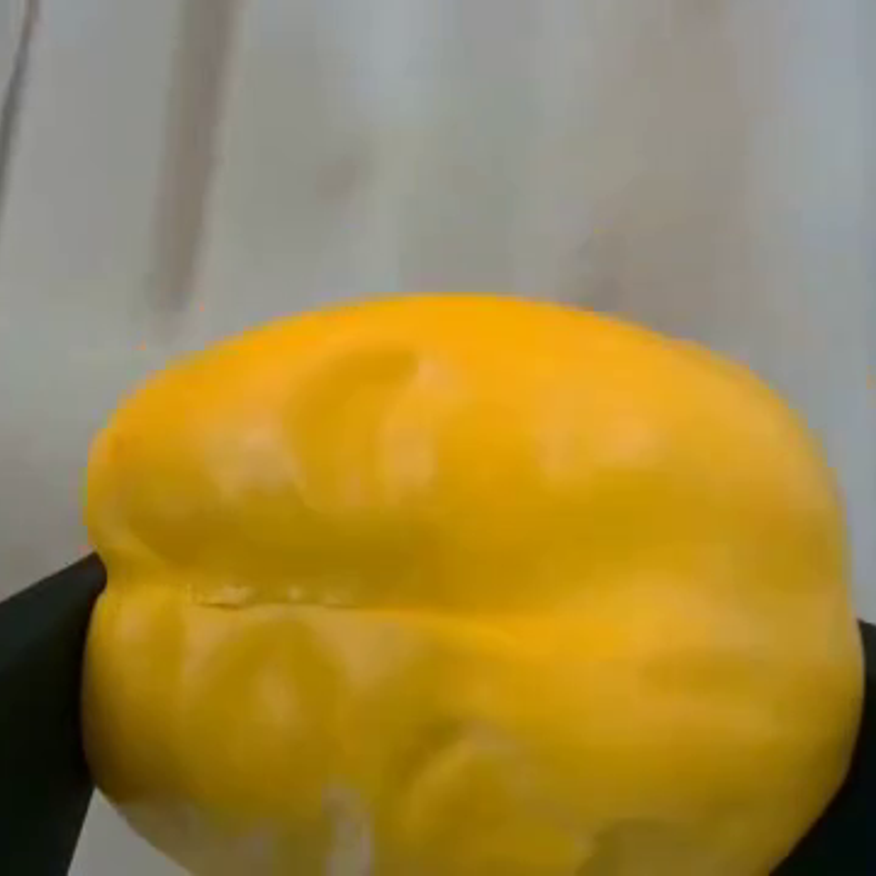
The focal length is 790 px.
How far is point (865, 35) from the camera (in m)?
0.207
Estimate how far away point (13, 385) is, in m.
0.159
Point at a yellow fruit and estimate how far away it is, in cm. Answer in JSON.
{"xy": [475, 648], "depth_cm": 6.6}
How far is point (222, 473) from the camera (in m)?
0.073
